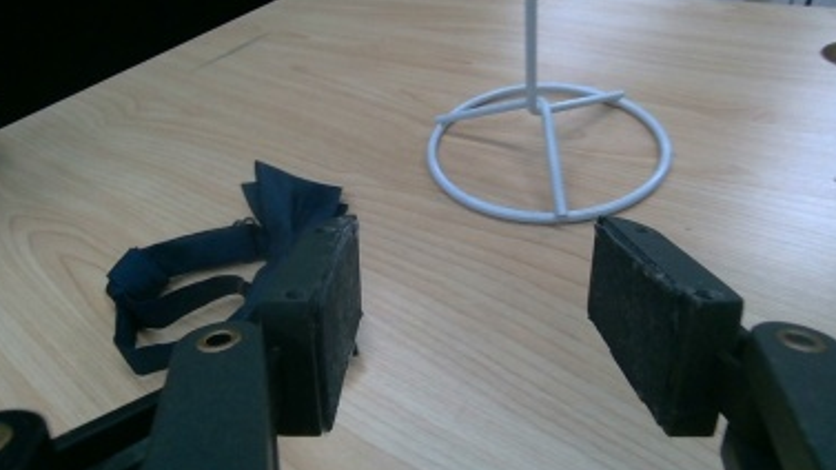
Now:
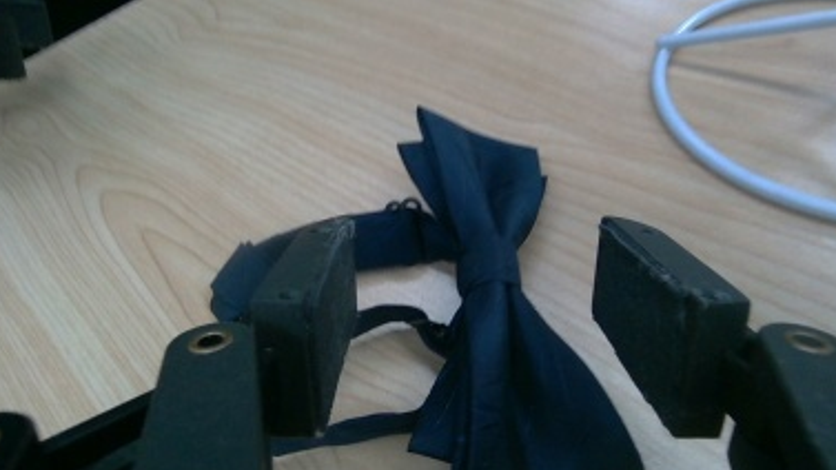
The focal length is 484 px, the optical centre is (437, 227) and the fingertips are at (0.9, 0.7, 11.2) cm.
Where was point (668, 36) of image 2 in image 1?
[442, 116]
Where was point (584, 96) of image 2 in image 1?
[385, 155]
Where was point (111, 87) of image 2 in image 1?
[44, 160]
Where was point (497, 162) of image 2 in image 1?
[307, 194]
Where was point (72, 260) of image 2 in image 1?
[1, 278]
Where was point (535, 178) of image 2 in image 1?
[333, 204]
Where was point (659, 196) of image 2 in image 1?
[416, 212]
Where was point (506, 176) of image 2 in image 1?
[312, 202]
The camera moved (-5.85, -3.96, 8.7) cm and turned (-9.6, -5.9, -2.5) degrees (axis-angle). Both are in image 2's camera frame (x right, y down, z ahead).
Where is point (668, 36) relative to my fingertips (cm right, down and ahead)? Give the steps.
In image 1: (442, 116)
Lens distortion: small
Corrected for the turn = (442, 116) rotated by (9.6, 5.9, 2.5) degrees = (501, 27)
Parallax in x = 501 - 668 = -167 px
Pixels from centre = 501 - 437 = 64 px
Depth = (focal length * move right - pixels from centre * move ahead) / parallax = (484 * (-5.85) - 64 * 8.7) / (-167) = (-2831.4 - 556.8) / (-167) = -3388.2 / (-167) = 20.3 cm
Right of the camera = (x - centre x) * depth / focal length = (668 - 437) * 20.3 / 484 = 9.7 cm
Down from the camera = (y - centre y) * depth / focal length = (36 - 227) * 20.3 / 484 = -8.0 cm
From the fingertips = (right, down, depth) - fingertips = (9.7, -8.0, 20.3) - (0.9, 0.7, 11.2) = (8.8, -8.7, 9.1) cm
Would the fingertips close on that exact spot? no
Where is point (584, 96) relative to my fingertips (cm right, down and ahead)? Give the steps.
In image 1: (385, 155)
Lens distortion: small
Corrected for the turn = (385, 155) rotated by (9.6, 5.9, 2.5) degrees = (439, 69)
Parallax in x = 439 - 584 = -145 px
Pixels from centre = 439 - 437 = 2 px
Depth = (focal length * move right - pixels from centre * move ahead) / parallax = (484 * (-5.85) - 2 * 8.7) / (-145) = (-2831.4 - 17.4) / (-145) = -2848.8 / (-145) = 19.6 cm
Right of the camera = (x - centre x) * depth / focal length = (584 - 437) * 19.6 / 484 = 6.0 cm
Down from the camera = (y - centre y) * depth / focal length = (96 - 227) * 19.6 / 484 = -5.3 cm
From the fingertips = (right, down, depth) - fingertips = (6.0, -5.3, 19.6) - (0.9, 0.7, 11.2) = (5.1, -6.0, 8.4) cm
Would the fingertips close on that exact spot? no
